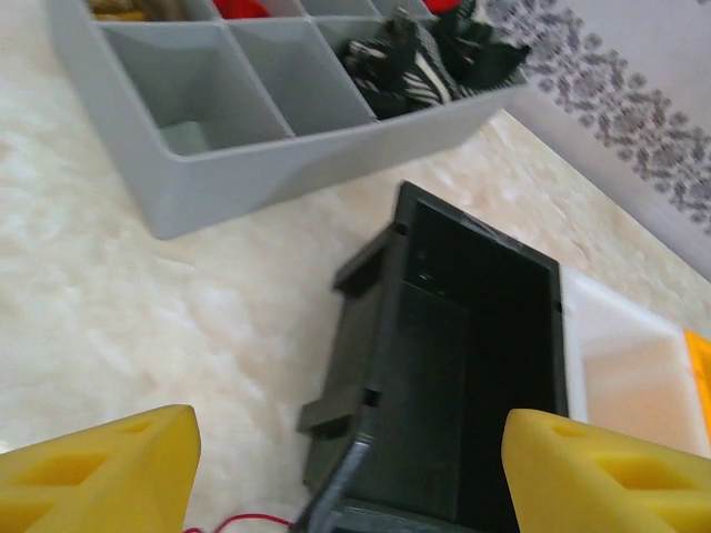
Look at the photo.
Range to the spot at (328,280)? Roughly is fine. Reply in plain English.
Along the camera's viewing axis, the spot at (328,280) is 0.29 metres out.
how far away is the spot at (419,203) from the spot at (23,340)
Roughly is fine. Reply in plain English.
The spot at (419,203) lies at a distance from the spot at (23,340) of about 0.21 metres.
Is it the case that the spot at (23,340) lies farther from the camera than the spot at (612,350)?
No.
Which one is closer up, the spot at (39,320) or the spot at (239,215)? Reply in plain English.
From the camera's viewpoint, the closer of the spot at (39,320) and the spot at (239,215) is the spot at (39,320).
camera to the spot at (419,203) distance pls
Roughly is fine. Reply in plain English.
The camera sees the spot at (419,203) at a depth of 0.24 metres.
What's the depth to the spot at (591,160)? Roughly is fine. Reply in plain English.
The spot at (591,160) has a depth from the camera of 0.50 metres.
